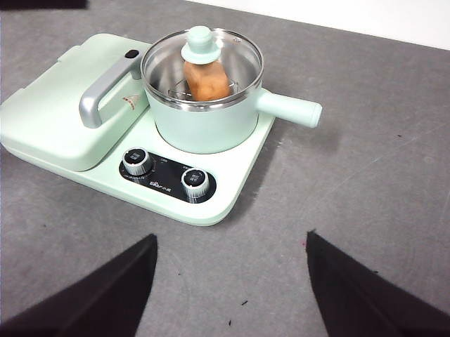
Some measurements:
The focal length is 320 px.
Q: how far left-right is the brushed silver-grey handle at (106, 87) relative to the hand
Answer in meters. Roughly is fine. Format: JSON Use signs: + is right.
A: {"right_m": -0.16}
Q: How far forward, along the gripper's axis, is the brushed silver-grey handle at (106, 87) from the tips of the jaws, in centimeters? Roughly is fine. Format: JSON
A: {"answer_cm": 31}
